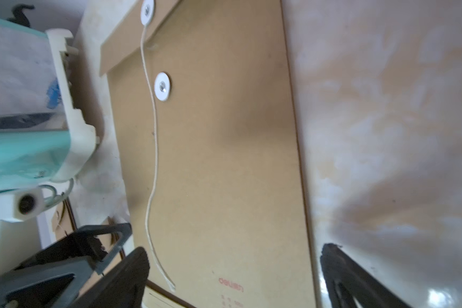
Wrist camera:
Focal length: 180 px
Measured from the fingertips in the gripper frame, the round paper fastener disc seen at (163, 84) lies 6.9 cm left, 6.7 cm up and 11.6 cm forward.
